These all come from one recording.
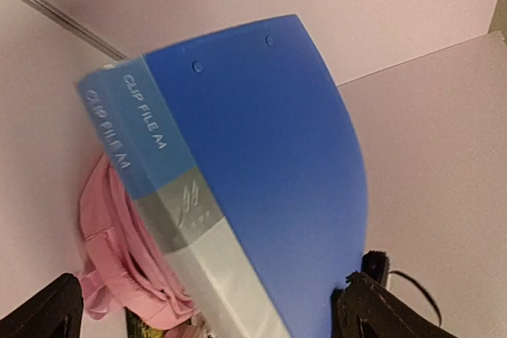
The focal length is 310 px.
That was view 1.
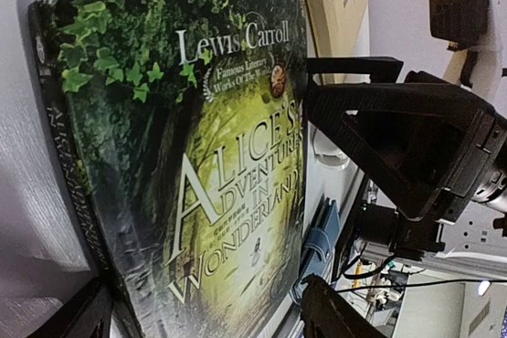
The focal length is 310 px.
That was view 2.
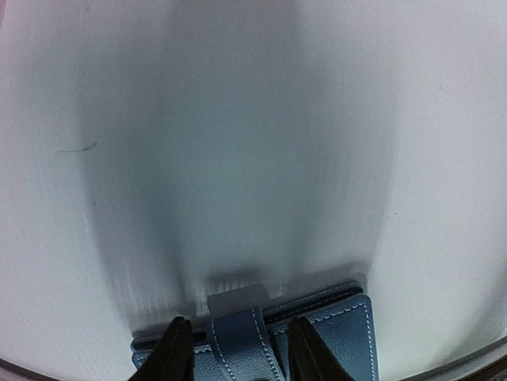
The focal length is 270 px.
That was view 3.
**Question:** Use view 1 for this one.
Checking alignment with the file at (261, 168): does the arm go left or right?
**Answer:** Right

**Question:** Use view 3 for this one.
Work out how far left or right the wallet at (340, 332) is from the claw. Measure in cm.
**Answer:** Right: 3.5 centimeters

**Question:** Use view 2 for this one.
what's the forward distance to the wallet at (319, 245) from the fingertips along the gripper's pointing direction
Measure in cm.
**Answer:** 14.0 centimeters

